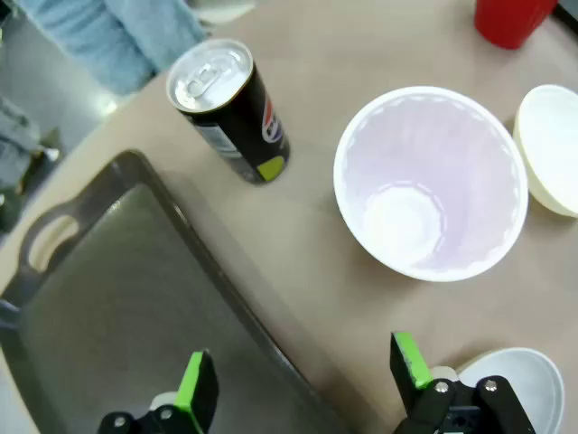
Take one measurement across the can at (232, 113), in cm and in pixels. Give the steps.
Physical size: about 4.7 cm
Endpoints: (204, 139), (264, 84)
Size in pixels = sqrt((264 - 204)^2 + (139 - 84)^2) = 81 px
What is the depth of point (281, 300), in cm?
24.0
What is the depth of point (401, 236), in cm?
23.5
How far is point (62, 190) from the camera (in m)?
0.301
